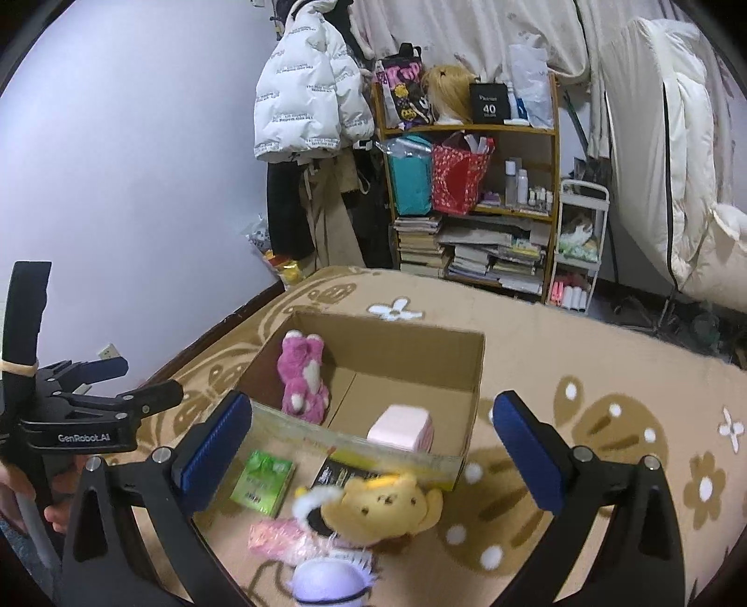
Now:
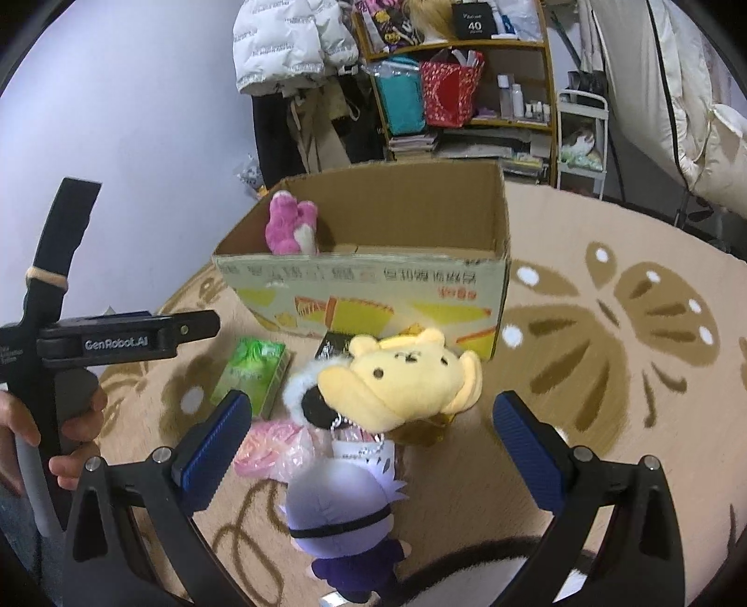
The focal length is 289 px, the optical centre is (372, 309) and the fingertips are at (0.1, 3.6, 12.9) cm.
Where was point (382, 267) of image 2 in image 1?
[373, 442]
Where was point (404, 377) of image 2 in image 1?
[383, 514]
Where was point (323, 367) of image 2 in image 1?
[324, 495]
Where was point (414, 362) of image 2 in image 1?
[391, 504]
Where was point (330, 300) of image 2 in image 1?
[332, 447]
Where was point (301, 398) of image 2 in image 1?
[307, 514]
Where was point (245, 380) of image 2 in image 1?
[259, 488]
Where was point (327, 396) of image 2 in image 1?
[327, 519]
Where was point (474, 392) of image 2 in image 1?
[434, 519]
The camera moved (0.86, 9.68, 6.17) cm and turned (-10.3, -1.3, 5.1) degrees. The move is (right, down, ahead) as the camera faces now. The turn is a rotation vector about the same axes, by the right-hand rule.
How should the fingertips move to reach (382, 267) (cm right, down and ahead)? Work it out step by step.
Match in image 1: (373, 442)
Lens distortion: too large to triangulate
Depth ≈ 17.4 cm
Right of the camera = (x - centre x) * depth / focal length = (382 - 372) * 17.4 / 289 = 0.6 cm
Down from the camera = (y - centre y) * depth / focal length = (267 - 309) * 17.4 / 289 = -2.5 cm
From the fingertips = (right, down, depth) - fingertips = (0.6, -2.5, 17.4) - (0.1, 3.6, 12.9) = (0.5, -6.1, 4.5) cm
Would the fingertips close on that exact spot? no
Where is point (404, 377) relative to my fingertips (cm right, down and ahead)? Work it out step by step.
Match in image 1: (383, 514)
Lens distortion: too large to triangulate
Depth ≈ 17.4 cm
Right of the camera = (x - centre x) * depth / focal length = (404 - 372) * 17.4 / 289 = 1.9 cm
Down from the camera = (y - centre y) * depth / focal length = (377 - 309) * 17.4 / 289 = 4.1 cm
From the fingertips = (right, down, depth) - fingertips = (1.9, 4.1, 17.4) - (0.1, 3.6, 12.9) = (1.8, 0.5, 4.5) cm
Would the fingertips close on that exact spot? no
